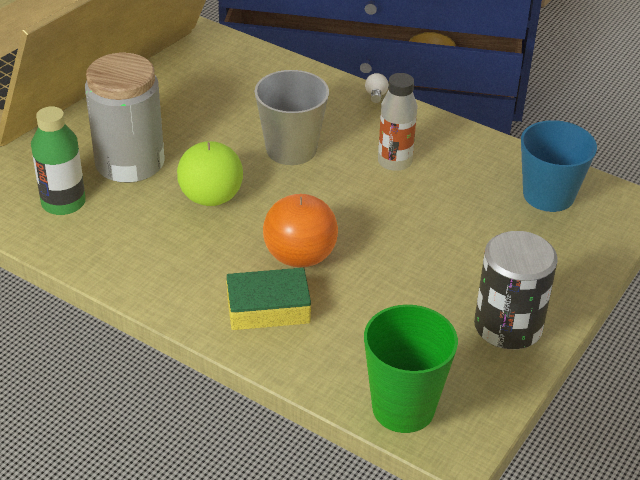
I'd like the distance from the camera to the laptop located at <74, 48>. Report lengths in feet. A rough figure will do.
5 feet

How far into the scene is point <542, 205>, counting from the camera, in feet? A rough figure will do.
5 feet

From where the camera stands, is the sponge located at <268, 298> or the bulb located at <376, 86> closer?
the sponge

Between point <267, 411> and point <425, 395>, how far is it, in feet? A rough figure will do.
3 feet

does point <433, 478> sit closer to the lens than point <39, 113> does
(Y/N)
Y

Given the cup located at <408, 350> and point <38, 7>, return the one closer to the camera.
the cup located at <408, 350>

